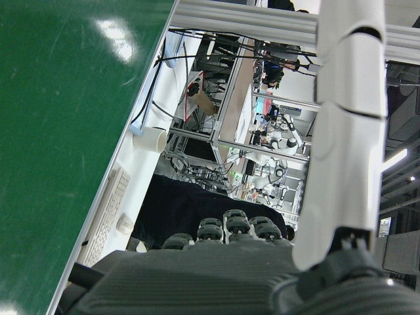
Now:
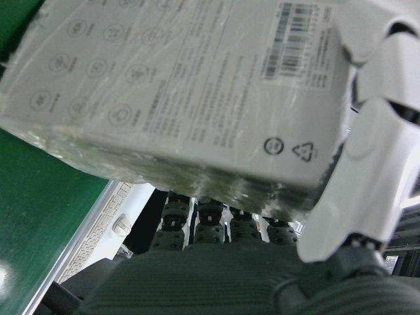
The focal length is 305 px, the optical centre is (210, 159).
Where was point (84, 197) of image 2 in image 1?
[99, 162]
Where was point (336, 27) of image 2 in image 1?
out of view
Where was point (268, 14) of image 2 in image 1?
out of view
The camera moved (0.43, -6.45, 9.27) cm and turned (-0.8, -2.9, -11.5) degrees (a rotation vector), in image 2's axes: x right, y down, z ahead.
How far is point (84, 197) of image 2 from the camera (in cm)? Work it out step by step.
In image 1: (99, 162)
Lens distortion: small
With the camera's turn undone = (99, 162) rotated by (0.8, 2.9, 11.5) degrees = (118, 137)
Shift in y = 137 - 197 = -60 px
Pixels from centre = 137 - 159 = -22 px
Depth = (focal length * move down - pixels from centre * move ahead) / shift = (305 * (-6.45) - (-22) * 9.27) / (-60) = (-1967.25 - (-203.94)) / (-60) = -1763.31 / (-60) = 29.4 cm
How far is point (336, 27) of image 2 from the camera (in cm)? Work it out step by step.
In image 1: out of view, so can't triangulate
Depth by eye ~ 10.7 cm
